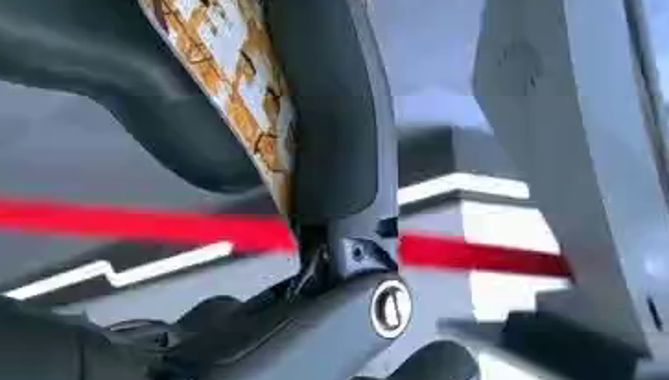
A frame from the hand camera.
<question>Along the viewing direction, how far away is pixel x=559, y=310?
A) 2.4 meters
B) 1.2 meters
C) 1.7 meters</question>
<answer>B) 1.2 meters</answer>
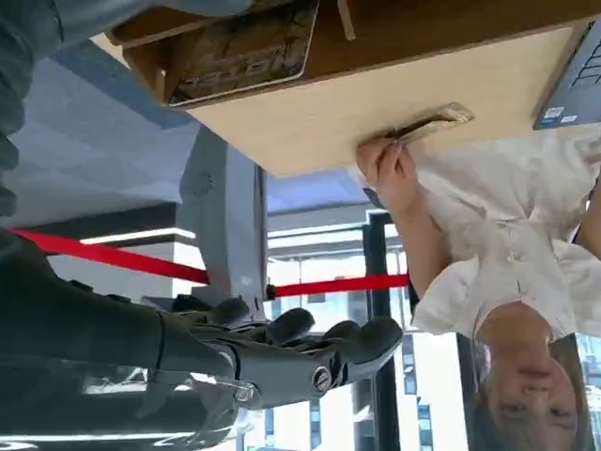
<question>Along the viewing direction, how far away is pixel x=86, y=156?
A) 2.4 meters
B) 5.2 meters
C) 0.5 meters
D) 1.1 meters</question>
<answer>A) 2.4 meters</answer>
